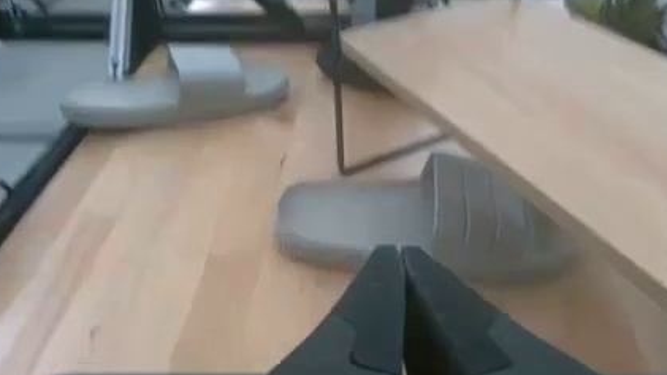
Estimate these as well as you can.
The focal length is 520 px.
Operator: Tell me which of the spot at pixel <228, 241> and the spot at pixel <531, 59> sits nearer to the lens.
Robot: the spot at pixel <531, 59>
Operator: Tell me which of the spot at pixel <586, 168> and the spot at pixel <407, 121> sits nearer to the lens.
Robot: the spot at pixel <586, 168>
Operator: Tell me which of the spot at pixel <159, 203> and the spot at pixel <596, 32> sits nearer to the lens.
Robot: the spot at pixel <596, 32>
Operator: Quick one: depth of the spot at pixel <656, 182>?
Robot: around 10.7 in
